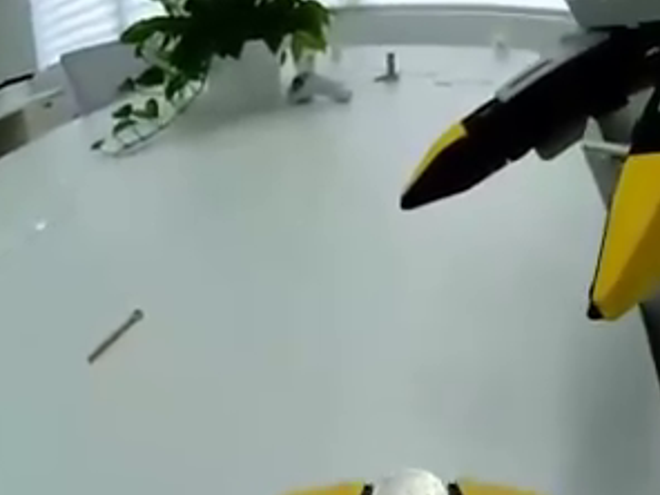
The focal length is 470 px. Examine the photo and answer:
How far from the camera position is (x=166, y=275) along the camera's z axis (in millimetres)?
340

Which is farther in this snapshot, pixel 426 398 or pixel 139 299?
pixel 139 299

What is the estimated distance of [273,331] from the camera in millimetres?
271

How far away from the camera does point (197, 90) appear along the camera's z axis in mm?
770

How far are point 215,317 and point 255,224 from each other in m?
0.129

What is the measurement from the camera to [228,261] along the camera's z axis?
0.347 m

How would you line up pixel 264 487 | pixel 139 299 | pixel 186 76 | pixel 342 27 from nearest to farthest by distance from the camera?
1. pixel 264 487
2. pixel 139 299
3. pixel 186 76
4. pixel 342 27

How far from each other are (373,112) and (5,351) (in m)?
0.613

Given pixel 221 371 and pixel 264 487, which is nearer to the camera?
pixel 264 487

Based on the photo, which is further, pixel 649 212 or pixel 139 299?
pixel 139 299

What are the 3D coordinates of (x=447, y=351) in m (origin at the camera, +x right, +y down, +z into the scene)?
(0.061, 0.055, 0.239)

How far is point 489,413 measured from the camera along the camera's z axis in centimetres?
19.9

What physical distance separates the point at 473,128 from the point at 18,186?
0.727m

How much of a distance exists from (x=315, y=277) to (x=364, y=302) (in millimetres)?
45

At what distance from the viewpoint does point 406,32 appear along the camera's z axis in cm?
217.8

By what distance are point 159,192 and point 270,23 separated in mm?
392

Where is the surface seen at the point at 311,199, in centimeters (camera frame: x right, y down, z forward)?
(-1.8, -4.4, 43.5)

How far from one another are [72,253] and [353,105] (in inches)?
21.09

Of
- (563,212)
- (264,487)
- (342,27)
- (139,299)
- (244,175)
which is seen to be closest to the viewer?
(264,487)

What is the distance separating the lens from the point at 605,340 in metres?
0.228

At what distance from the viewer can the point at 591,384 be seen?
20.2 cm

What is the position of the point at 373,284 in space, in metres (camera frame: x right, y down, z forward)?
(0.028, 0.024, 0.303)

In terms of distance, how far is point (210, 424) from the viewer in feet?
0.696
